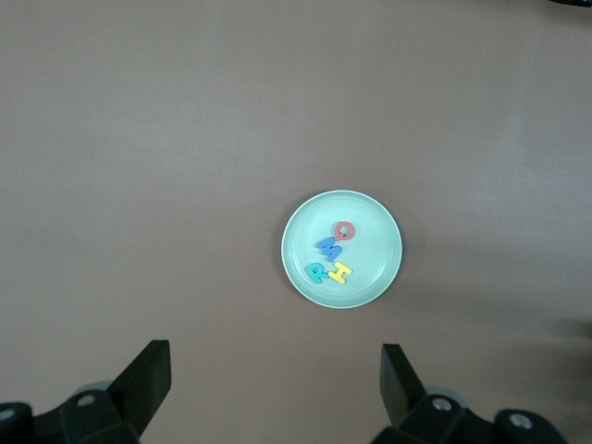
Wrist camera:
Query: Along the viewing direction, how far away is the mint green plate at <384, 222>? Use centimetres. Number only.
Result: 59.9
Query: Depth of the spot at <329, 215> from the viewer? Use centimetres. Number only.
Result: 61.2
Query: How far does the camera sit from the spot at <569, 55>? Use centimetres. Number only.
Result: 57.8
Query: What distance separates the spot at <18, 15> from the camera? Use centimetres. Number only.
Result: 60.4
